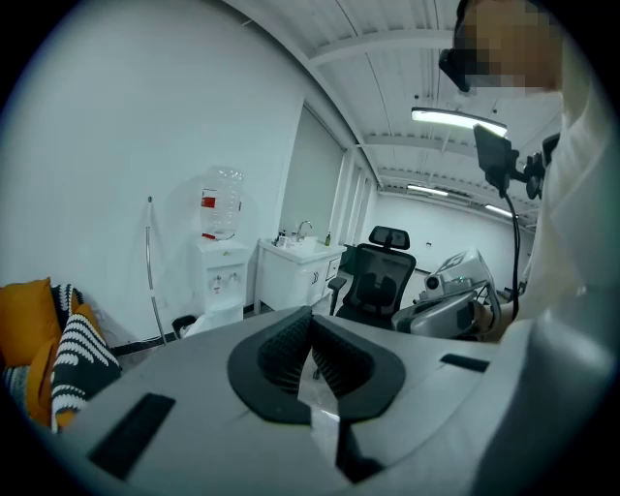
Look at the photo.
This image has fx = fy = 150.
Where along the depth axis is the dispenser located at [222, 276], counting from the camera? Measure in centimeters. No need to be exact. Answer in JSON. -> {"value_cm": 81}
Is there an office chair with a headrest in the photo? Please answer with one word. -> Yes
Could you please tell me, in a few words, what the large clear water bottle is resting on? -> The white water dispenser
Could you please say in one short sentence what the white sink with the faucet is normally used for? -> It is normally used for washing hands or other things.
